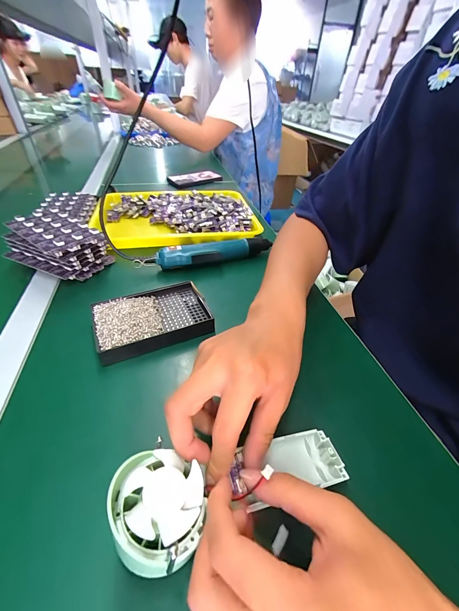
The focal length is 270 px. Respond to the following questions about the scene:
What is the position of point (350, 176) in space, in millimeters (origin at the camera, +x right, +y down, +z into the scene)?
(140, -150, 311)

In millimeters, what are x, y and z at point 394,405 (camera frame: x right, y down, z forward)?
(191, 116, 310)

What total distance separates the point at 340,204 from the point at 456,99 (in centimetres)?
13.4

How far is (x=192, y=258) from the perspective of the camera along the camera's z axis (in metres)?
0.432

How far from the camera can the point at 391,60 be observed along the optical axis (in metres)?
1.245

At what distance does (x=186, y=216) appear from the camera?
549 millimetres

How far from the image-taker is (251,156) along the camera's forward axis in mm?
1064

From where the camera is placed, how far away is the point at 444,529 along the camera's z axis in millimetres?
222

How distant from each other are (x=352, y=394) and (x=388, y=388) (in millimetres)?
41

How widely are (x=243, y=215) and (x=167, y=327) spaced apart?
33.9 centimetres

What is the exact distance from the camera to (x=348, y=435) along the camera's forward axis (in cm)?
31.1

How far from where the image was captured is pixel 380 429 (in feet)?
0.993

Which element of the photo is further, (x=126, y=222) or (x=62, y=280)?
(x=126, y=222)

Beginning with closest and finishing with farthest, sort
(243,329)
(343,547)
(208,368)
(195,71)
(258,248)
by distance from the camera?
1. (343,547)
2. (208,368)
3. (243,329)
4. (258,248)
5. (195,71)

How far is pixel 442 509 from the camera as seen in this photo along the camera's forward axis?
0.233 metres

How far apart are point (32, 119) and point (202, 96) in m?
1.401

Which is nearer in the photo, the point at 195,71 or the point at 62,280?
the point at 62,280

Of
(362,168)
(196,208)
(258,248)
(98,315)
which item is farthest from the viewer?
(196,208)

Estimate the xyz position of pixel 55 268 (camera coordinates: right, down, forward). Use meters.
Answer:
(-0.266, -0.057, 0.409)

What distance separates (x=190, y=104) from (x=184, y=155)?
1.075 m

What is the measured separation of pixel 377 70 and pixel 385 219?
149.0cm

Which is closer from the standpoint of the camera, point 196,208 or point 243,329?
point 243,329

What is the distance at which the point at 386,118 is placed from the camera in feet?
0.808
